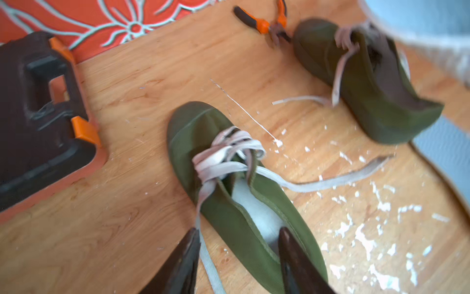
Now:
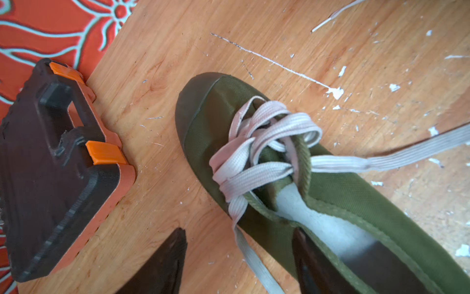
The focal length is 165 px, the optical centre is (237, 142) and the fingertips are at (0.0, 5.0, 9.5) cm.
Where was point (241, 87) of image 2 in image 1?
[224, 119]
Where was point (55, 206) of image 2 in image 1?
[14, 163]
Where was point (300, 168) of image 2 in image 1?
[252, 167]
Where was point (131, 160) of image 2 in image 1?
[105, 146]
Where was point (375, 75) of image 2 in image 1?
[299, 139]
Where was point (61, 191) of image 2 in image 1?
[26, 152]
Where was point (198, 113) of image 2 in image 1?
[188, 126]
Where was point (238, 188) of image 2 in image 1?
[215, 172]
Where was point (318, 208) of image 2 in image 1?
[256, 195]
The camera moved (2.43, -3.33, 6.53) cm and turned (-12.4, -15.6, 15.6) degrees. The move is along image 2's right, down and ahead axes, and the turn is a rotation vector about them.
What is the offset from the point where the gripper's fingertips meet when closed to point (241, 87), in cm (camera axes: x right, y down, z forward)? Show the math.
Match in image 1: (224, 119)
Lens distortion: small
Without the rotation = (224, 119) rotated by (12.4, 15.6, -15.6) degrees = (258, 79)
Disparity in x = 258 − 241 = 17 px
Pixels from centre = 258 − 237 = 21 px
Depth = (focal length × move right − pixels from centre × move ahead) ÷ disparity = (165 × 2.43 − 21 × 6.53) ÷ 17 = (400.95 − 137.13) ÷ 17 = 263.82 ÷ 17 = 15.5 cm
Right of the camera ≈ 0.4 cm
Down from the camera ≈ -4.8 cm
From the fingertips = (right, down, depth) − fingertips = (0.4, -4.8, 15.5) − (0.0, 5.0, 9.5) = (0.4, -9.8, 6.0) cm
Is that point where the fingertips would close? no
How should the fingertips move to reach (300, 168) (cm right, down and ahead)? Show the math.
Match in image 1: (252, 167)
Lens distortion: small
Without the rotation = (252, 167) rotated by (12.4, 15.6, -15.6) degrees = (301, 120)
Disparity in y = 120 − 168 = -48 px
Pixels from centre = 120 − 142 = -22 px
Depth = (focal length × move down − pixels from centre × move ahead) ÷ disparity = (165 × (-3.33) − (-22) × 6.53) ÷ (-48) = (-549.45 − (-143.66)) ÷ (-48) = -405.79 ÷ (-48) = 8.5 cm
Right of the camera = (x − centre x) × depth ÷ focal length = (300 − 237) × 8.5 ÷ 165 = 3.2 cm
Down from the camera = (y − centre y) × depth ÷ focal length = (168 − 142) × 8.5 ÷ 165 = 1.3 cm
From the fingertips = (right, down, depth) − fingertips = (3.2, 1.3, 8.5) − (0.0, 5.0, 9.5) = (3.2, -3.7, -1.0) cm
Is that point where the fingertips would close? no
